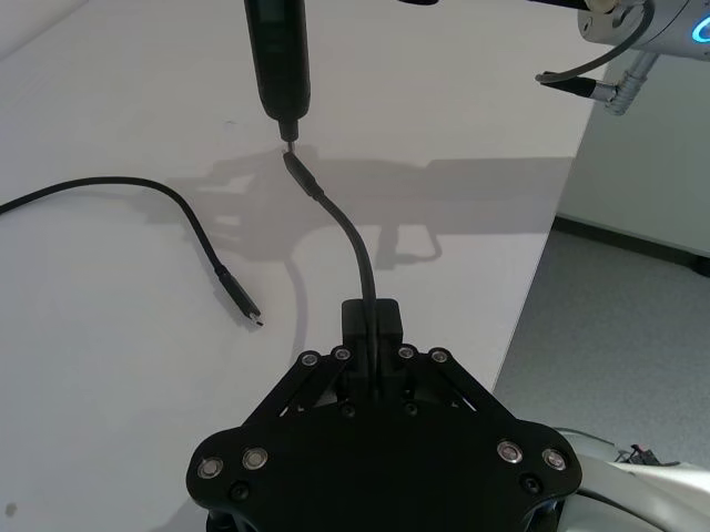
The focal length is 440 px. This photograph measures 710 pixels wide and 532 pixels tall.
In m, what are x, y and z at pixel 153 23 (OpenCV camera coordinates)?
(-0.211, -0.258, 0.456)

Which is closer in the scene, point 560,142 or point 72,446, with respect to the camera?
point 72,446

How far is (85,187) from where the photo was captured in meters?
0.298

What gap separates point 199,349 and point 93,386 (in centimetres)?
5.2

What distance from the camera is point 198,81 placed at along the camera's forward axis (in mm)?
390

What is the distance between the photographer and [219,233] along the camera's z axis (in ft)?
0.925

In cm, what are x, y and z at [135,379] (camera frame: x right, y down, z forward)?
(-11.0, 5.6, 21.9)

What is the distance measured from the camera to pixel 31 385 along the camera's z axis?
0.698 ft

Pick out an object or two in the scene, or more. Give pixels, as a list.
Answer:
- cable [357, 249]

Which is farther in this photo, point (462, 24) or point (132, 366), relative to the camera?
point (462, 24)

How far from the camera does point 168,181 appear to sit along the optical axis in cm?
30.7

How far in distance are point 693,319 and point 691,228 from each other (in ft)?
0.742

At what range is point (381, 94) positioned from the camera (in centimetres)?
38.2

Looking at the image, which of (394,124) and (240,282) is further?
(394,124)

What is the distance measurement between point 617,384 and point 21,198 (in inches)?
41.04

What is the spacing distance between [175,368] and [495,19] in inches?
19.16

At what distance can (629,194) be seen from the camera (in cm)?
97.6

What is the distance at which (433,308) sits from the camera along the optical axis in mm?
253
